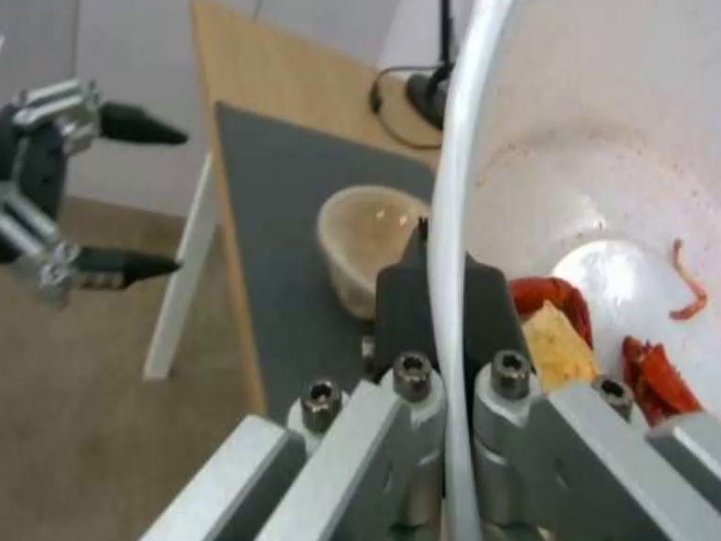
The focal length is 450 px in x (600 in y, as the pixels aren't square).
When you look at this photo, can you tell me which of the two, pixel (16, 247) or pixel (269, 291), is positioned farther away from the camera that took it?
Answer:
pixel (269, 291)
farther from camera: pixel (288, 11) or pixel (649, 159)?
Answer:
pixel (288, 11)
What is the distance between the camera and pixel (370, 168)?
Answer:
67.2 cm
what is distance of pixel (62, 143) to the camera
Answer:
32.1 cm
Estimate depth: pixel (133, 385).
Answer:
118.3 cm
how far between pixel (288, 11) and pixel (269, 291)
Answer:
100.1 cm
